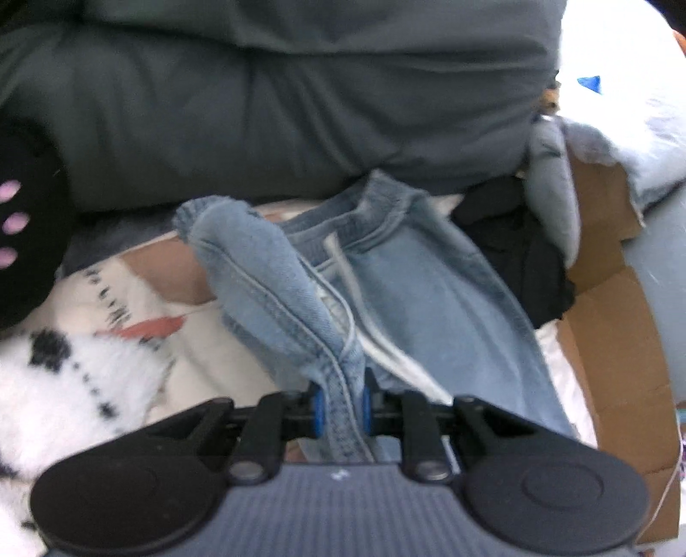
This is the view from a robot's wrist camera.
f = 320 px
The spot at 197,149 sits 10.1 inches from the camera.
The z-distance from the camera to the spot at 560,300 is 16.1 inches.
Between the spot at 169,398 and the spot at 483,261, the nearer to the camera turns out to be the spot at 169,398.
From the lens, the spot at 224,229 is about 4.8 inches away.
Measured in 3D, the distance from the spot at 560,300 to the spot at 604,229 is 11.8 inches.
